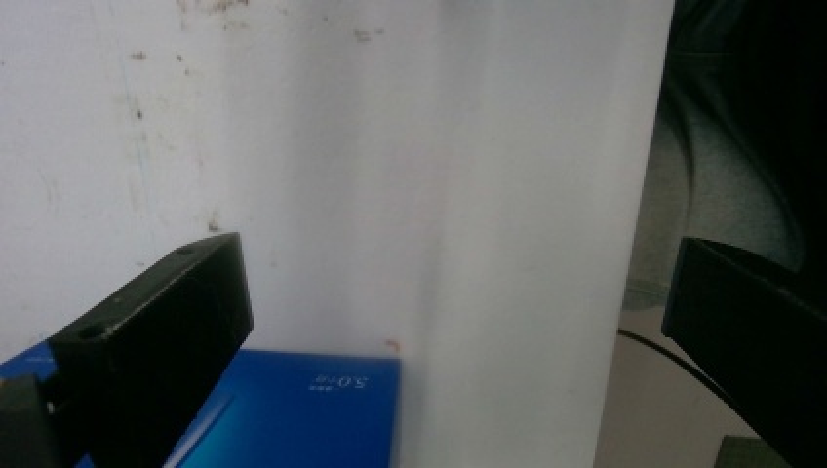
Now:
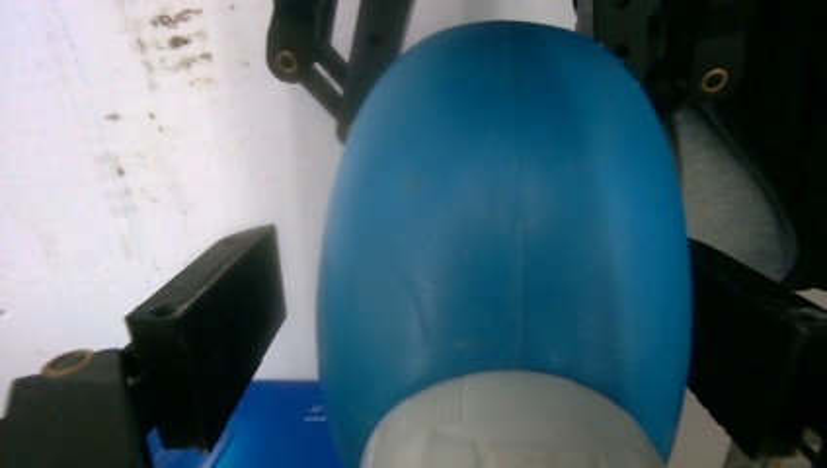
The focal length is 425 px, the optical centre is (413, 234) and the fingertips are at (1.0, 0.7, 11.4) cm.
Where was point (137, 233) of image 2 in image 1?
[148, 181]
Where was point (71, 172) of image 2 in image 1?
[86, 111]
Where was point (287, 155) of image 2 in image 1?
[315, 110]
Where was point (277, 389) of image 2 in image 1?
[271, 358]
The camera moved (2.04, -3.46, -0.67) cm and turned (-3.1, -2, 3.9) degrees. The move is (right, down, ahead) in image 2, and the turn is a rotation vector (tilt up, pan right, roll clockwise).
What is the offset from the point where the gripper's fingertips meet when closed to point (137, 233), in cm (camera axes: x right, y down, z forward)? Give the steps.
Match in image 1: (148, 181)
Lens distortion: small
Corrected for the turn = (148, 181) rotated by (3.1, 2, -3.9) degrees = (163, 176)
Disparity in y = 176 - 233 = -57 px
Pixels from centre = 176 - 234 = -58 px
Depth = (focal length × move down - pixels from centre × move ahead) / disparity = (425 × (-3.46) - (-58) × (-0.67)) / (-57) = (-1470.5 - 38.86) / (-57) = -1509.36 / (-57) = 26.5 cm
Right of the camera ≈ -17.4 cm
Down from the camera ≈ -0.1 cm
Offset = (right, down, depth) - fingertips = (-17.4, -0.1, 26.5) - (1.0, 0.7, 11.4) = (-18.4, -0.8, 15.1) cm
If I closed now, would that point be between the fingertips? no
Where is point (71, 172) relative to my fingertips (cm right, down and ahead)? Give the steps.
Match in image 1: (86, 111)
Lens distortion: small
Corrected for the turn = (86, 111) rotated by (3.1, 2, -3.9) degrees = (96, 111)
Disparity in y = 111 - 172 = -61 px
Pixels from centre = 111 - 234 = -123 px
Depth = (focal length × move down - pixels from centre × move ahead) / disparity = (425 × (-3.46) - (-123) × (-0.67)) / (-61) = (-1470.5 - 82.41) / (-61) = -1552.91 / (-61) = 25.5 cm
Right of the camera ≈ -20.8 cm
Down from the camera ≈ -3.8 cm
Offset = (right, down, depth) - fingertips = (-20.8, -3.8, 25.5) - (1.0, 0.7, 11.4) = (-21.8, -4.5, 14.1) cm
If I closed now, would that point be between the fingertips? no
